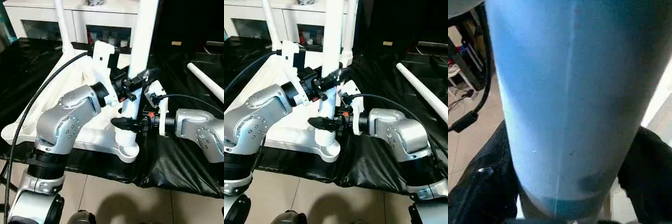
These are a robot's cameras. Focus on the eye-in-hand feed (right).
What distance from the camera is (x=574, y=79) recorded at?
0.04 m

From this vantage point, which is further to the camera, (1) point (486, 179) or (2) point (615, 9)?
(1) point (486, 179)

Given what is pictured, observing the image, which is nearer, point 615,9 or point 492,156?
point 615,9

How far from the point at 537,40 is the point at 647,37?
24 millimetres

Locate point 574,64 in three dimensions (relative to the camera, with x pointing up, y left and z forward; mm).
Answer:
(11, -3, 41)

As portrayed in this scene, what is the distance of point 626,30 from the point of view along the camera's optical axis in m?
0.04

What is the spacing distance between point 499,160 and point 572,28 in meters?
0.05

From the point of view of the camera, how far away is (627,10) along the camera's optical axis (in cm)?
3.6

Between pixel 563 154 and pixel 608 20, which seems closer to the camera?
pixel 608 20

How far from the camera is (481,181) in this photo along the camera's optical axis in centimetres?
6.0

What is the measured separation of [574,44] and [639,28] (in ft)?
0.04

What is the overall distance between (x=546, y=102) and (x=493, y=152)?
0.04 m

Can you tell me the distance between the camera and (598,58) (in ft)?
0.13

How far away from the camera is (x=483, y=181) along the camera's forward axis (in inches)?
2.36

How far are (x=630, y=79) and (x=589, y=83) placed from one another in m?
0.01

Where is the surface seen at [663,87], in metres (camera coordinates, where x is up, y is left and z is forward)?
(0.039, -0.162, 0.290)

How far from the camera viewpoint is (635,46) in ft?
0.13

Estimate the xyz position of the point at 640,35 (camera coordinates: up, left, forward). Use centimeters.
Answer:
(1.6, -1.7, 3.9)

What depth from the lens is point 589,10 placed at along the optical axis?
36 millimetres

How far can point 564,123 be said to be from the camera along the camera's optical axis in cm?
5.0

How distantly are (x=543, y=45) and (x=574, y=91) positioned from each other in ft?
0.04
